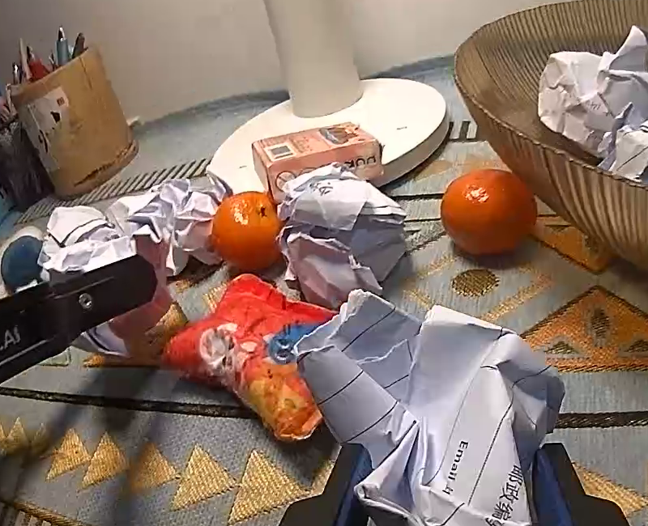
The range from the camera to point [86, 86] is 390 mm.
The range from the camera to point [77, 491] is 179 mm.
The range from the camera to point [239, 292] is 218 mm.
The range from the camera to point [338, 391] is 117 mm.
